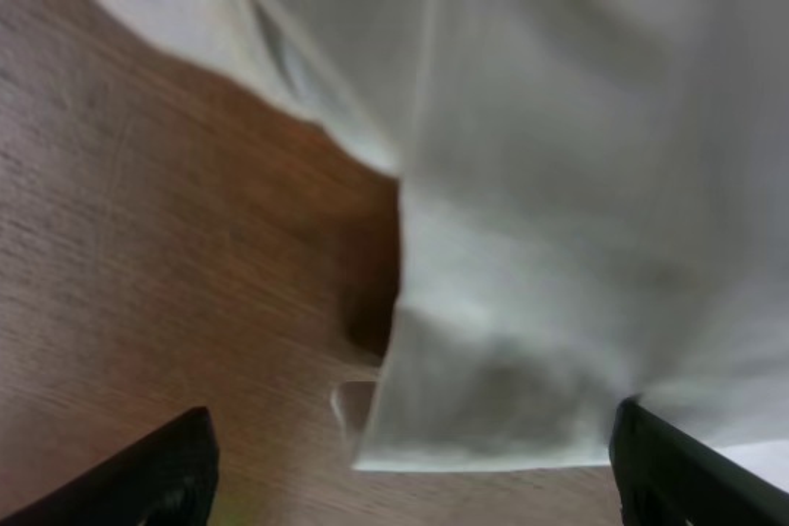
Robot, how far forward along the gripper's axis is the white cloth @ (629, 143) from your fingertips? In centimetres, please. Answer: 2.3
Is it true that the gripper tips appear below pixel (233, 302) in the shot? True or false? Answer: True
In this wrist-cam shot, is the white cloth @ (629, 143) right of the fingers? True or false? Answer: True
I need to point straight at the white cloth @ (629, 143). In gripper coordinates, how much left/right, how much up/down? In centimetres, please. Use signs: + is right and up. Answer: [4.2, 5.3]
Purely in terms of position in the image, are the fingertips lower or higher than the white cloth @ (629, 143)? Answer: Lower
